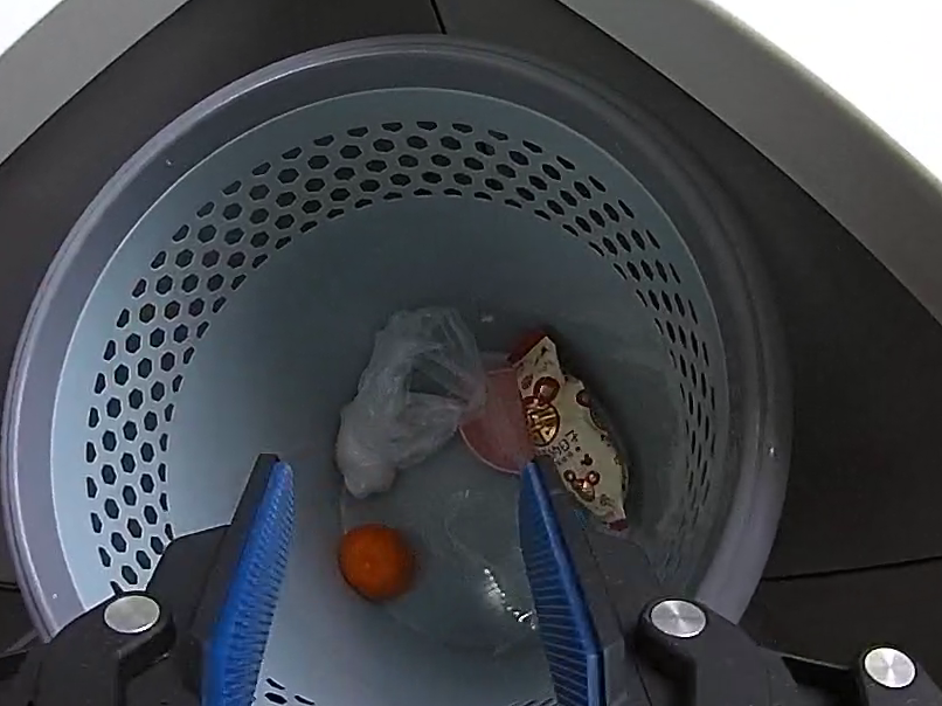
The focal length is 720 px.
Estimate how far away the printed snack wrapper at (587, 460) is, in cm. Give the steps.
Actual span ≈ 11.4 cm
Endpoints: (520, 355), (626, 521)
Apparent span = √((626 - 520)² + (521 - 355)²) = 197 px
Depth = focal length · actual span / apparent span = 720 · 11.4 / 197 = 41.7 cm
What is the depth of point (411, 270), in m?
0.368
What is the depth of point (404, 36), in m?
0.245
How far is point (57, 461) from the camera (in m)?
0.248
